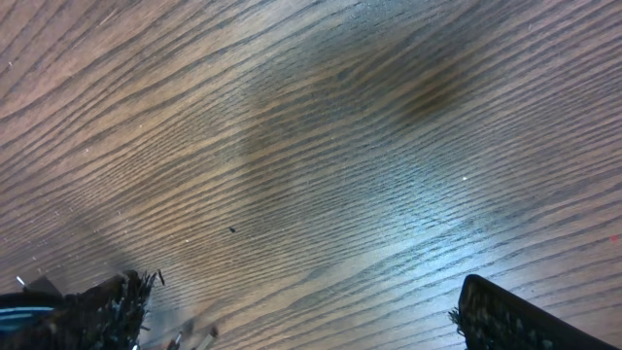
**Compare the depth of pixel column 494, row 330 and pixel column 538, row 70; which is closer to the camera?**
pixel column 494, row 330

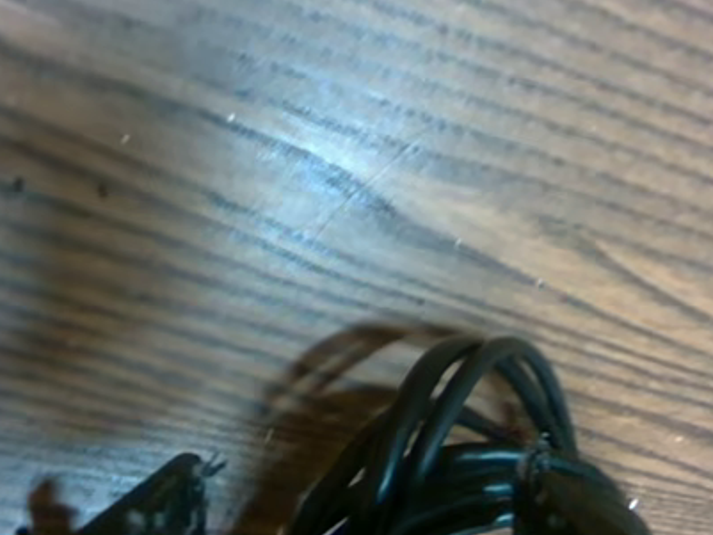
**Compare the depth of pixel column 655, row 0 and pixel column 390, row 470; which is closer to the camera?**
pixel column 390, row 470

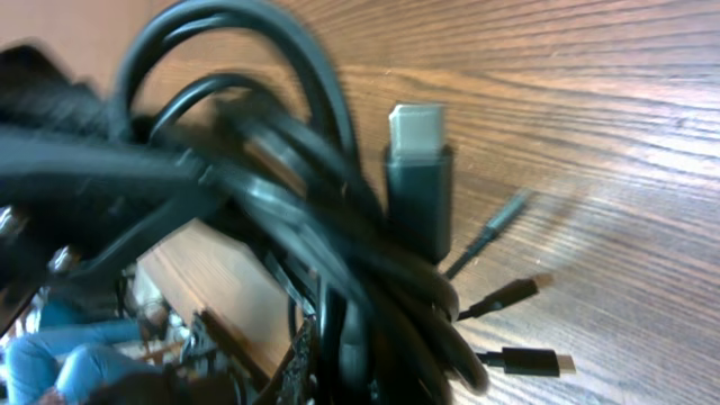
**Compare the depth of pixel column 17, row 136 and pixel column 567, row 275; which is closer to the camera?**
pixel column 17, row 136

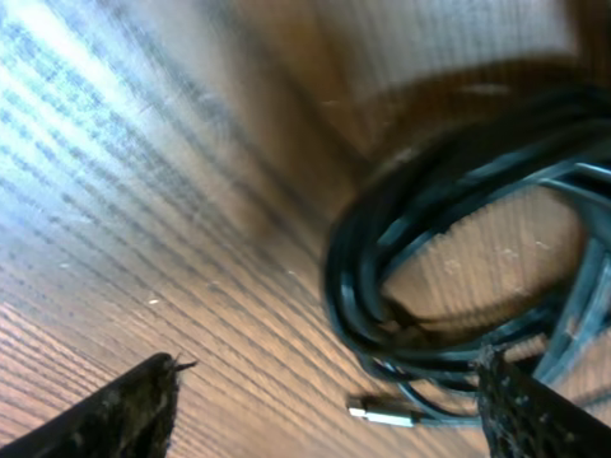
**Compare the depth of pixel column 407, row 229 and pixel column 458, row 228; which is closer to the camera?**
pixel column 407, row 229

